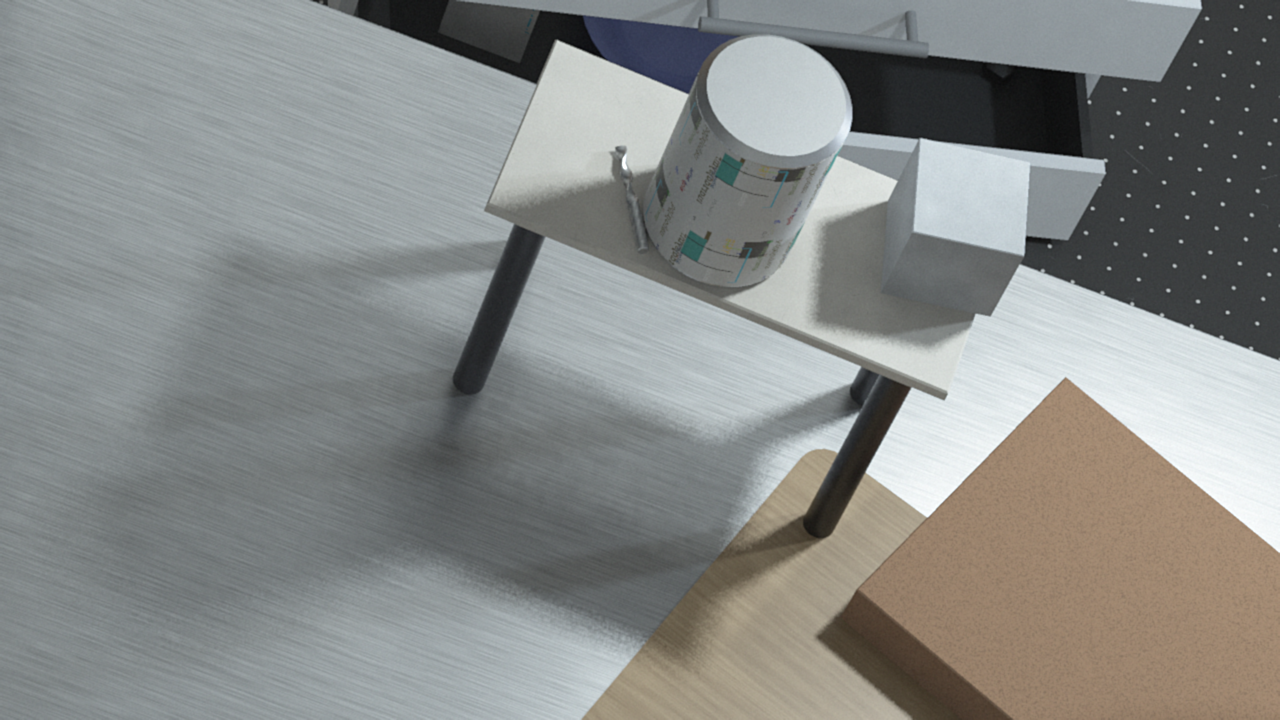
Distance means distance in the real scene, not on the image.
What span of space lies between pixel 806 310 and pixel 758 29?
3.756ft

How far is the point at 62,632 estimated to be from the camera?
8.033ft

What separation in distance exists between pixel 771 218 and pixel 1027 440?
26.9cm

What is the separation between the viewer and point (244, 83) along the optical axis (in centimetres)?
263.9

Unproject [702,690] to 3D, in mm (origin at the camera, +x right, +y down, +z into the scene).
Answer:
(30, 160, 2515)

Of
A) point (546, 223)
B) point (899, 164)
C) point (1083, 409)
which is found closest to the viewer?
point (546, 223)

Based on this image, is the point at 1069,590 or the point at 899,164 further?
the point at 899,164

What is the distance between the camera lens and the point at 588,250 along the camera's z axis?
244.3 centimetres

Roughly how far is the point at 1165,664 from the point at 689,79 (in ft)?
4.531

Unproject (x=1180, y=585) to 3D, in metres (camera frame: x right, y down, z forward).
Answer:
(0.269, 0.112, 2.578)

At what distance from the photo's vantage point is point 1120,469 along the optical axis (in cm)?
260.6

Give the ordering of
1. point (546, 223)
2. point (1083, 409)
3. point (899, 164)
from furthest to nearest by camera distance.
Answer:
point (899, 164), point (1083, 409), point (546, 223)

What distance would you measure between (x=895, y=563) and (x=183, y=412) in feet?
1.168

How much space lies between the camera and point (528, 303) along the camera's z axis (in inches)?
102.76

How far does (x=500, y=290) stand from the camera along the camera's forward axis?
2.495m

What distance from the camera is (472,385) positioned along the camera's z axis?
256.5 cm

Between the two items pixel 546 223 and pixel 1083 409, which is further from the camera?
pixel 1083 409

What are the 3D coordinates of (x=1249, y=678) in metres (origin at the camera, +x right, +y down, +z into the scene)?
(0.301, 0.157, 2.559)

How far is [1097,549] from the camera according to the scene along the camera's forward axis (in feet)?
8.456

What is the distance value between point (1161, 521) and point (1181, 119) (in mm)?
1425

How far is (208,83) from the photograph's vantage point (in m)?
2.634

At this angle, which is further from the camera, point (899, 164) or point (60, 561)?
point (899, 164)

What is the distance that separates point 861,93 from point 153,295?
141.8 centimetres
